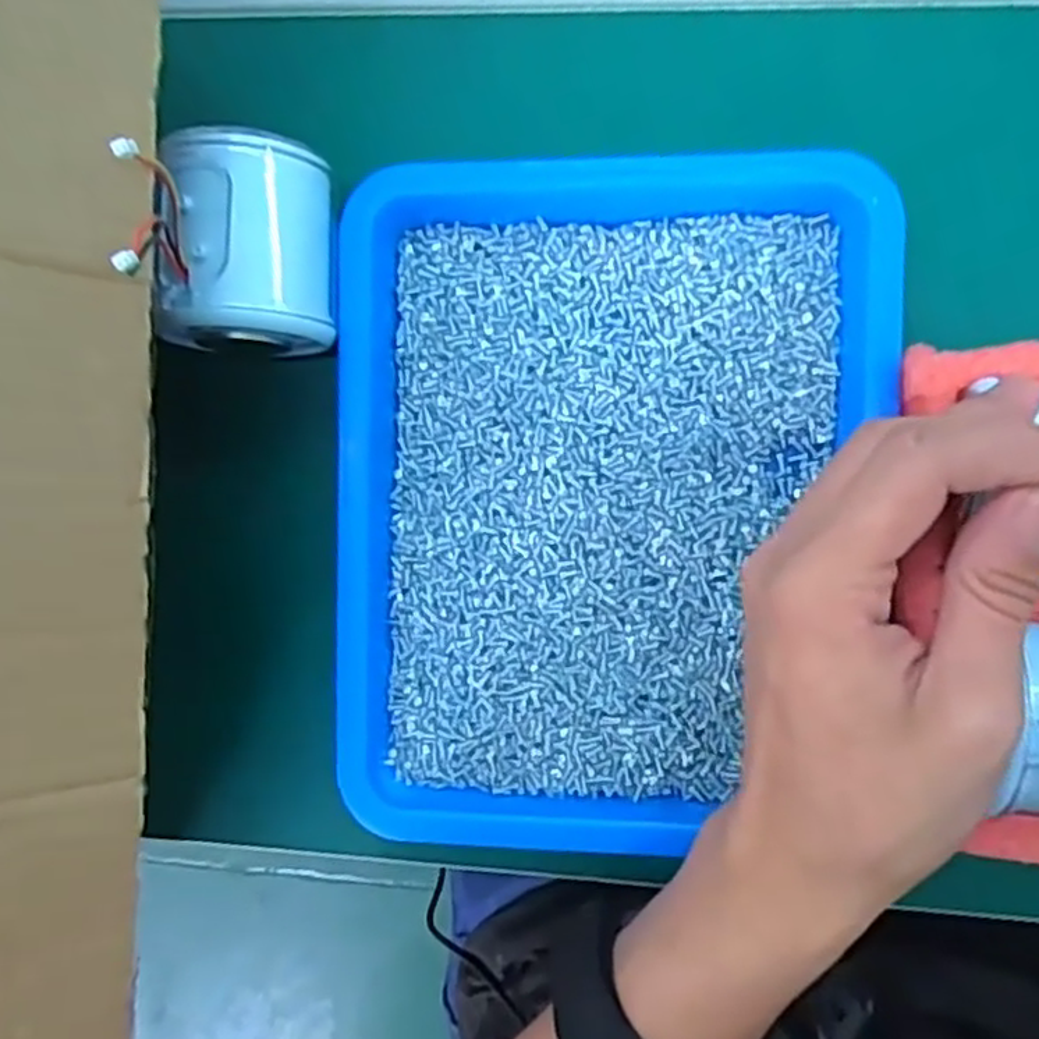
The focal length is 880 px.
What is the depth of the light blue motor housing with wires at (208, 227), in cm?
27.8
